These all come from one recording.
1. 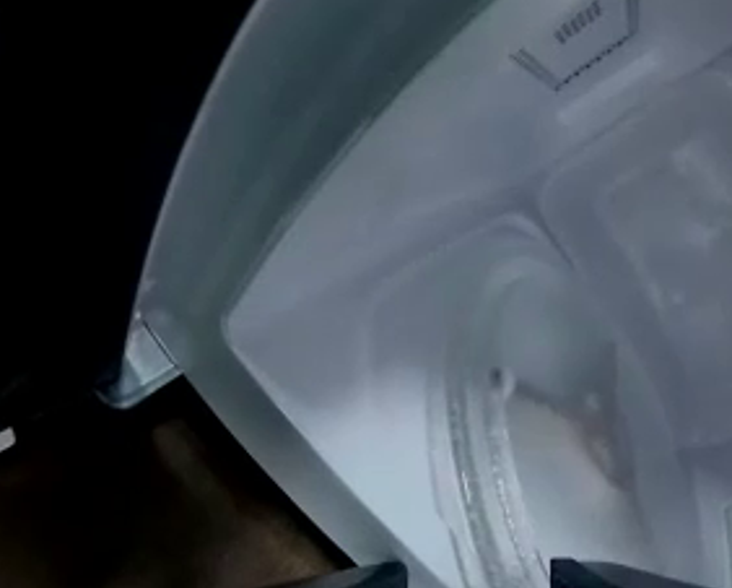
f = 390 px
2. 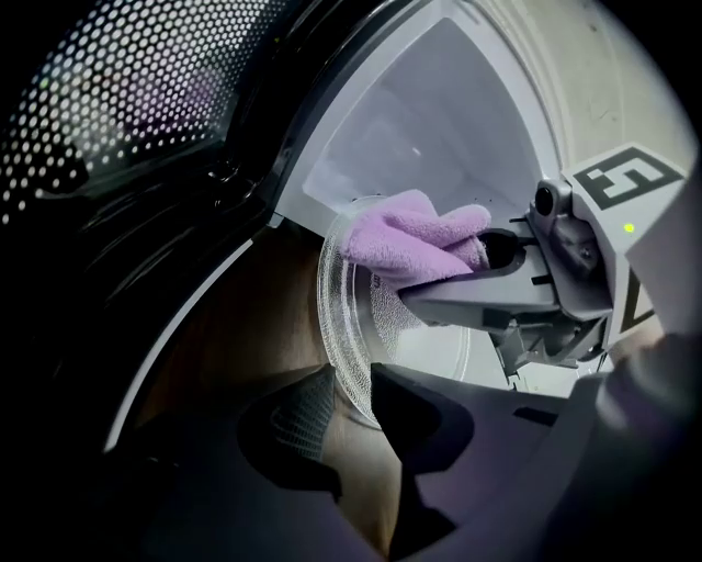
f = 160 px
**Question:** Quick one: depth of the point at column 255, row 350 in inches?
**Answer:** about 3 inches

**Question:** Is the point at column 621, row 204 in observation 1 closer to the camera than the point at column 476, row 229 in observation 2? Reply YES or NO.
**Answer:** NO

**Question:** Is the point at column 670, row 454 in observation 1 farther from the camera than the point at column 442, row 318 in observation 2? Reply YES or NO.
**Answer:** YES

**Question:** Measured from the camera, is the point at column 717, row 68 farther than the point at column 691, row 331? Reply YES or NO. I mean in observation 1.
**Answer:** NO

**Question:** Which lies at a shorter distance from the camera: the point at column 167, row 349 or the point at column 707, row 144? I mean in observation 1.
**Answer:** the point at column 167, row 349

